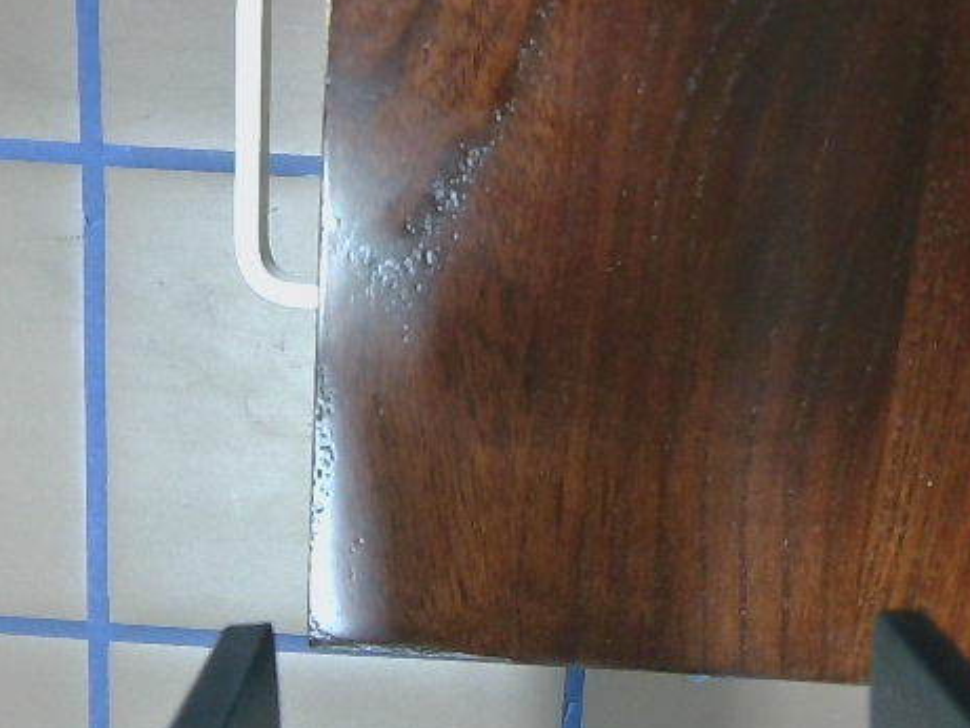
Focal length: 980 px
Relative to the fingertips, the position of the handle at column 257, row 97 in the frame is higher.
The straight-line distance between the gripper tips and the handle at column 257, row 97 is 20.8 centimeters.
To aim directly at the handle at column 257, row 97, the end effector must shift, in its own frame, up.
